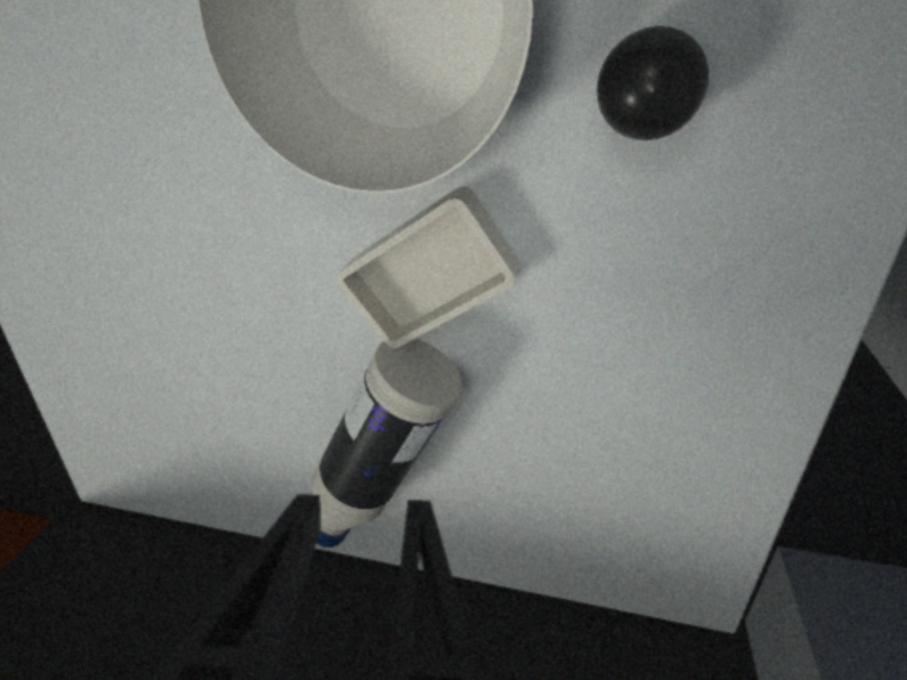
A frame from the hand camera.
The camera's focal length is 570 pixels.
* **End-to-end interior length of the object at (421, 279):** 0.079 m
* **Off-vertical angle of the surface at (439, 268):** 90°
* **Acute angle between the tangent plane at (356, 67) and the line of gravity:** 90°
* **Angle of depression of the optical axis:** 56°
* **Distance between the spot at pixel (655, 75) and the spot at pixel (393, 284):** 0.171 m
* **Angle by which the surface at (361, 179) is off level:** 82°
